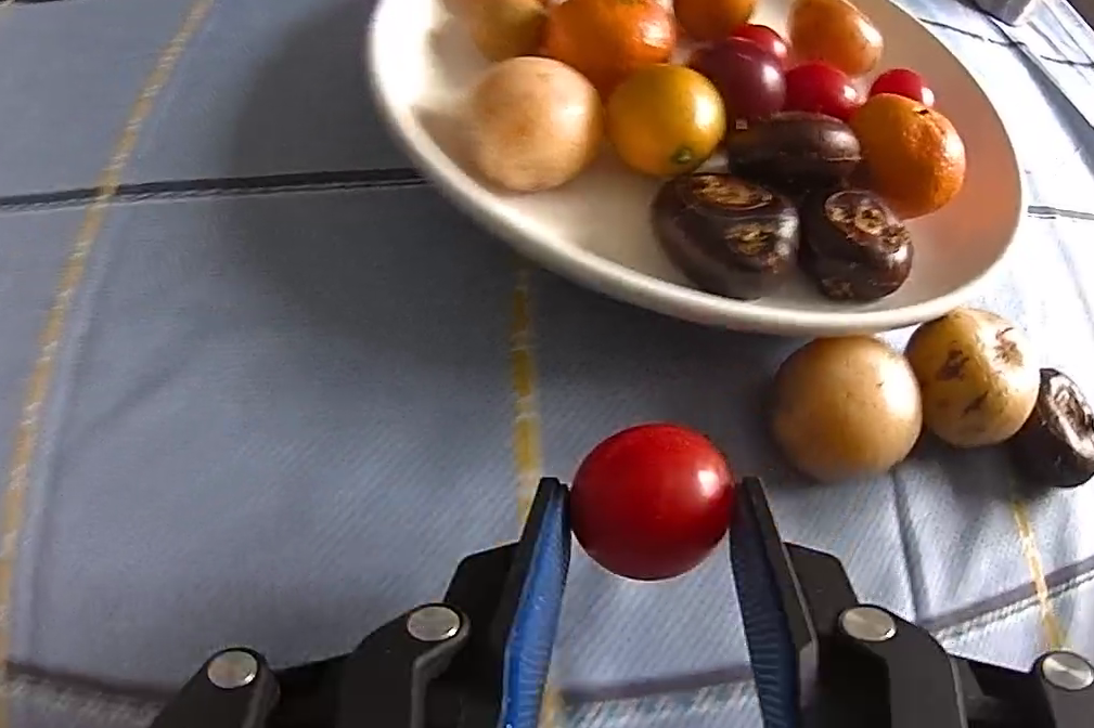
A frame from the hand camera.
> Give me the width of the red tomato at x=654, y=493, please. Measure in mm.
29
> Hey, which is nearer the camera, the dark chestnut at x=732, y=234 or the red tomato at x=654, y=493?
red tomato
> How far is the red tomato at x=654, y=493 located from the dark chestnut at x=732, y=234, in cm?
8.9
